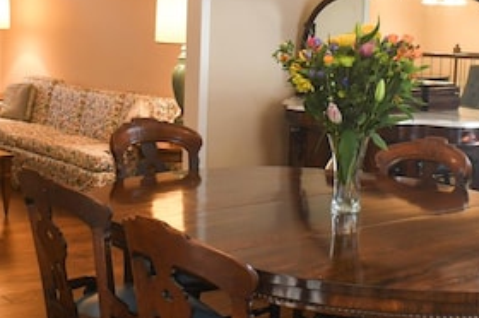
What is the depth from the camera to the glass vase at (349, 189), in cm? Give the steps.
Edges: (349, 131), (349, 234)
Physical size across the line of sight ≈ 32.1 cm
Size in the image = 234 - 131 = 103 px
Focal length ≈ 850 px
Depth = focal length × physical size / size in the image = 850 × 32.1 / 103 = 264.9 cm
